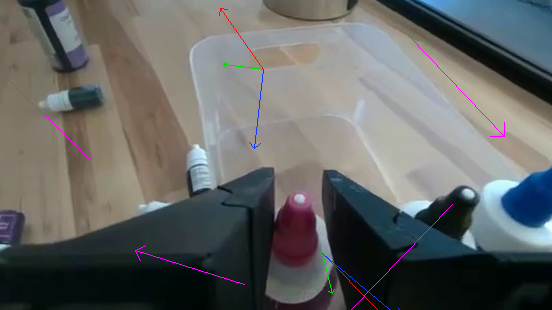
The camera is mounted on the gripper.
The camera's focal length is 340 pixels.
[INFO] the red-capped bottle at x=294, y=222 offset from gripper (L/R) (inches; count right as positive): -0.2
